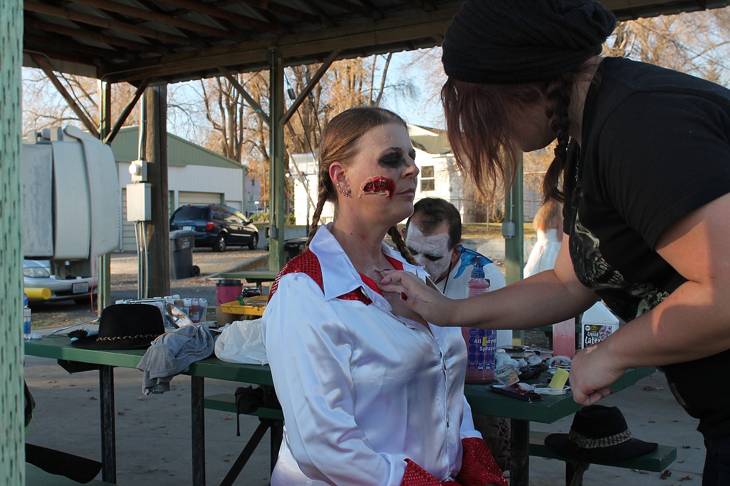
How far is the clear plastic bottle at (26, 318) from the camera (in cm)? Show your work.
Edges: (27, 295), (27, 338)
True span ≈ 24.8 cm
Apparent span = 338 − 295 = 43 px
Focal length ≈ 670 px
Depth = focal length × true span ÷ apparent span = 670 × 24.8 ÷ 43 = 386.4 cm
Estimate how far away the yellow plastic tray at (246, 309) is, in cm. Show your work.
Edges: (220, 306), (266, 306)
True span ≈ 28.8 cm
Apparent span = 266 − 220 = 46 px
Depth = focal length × true span ÷ apparent span = 670 × 28.8 ÷ 46 = 419.5 cm
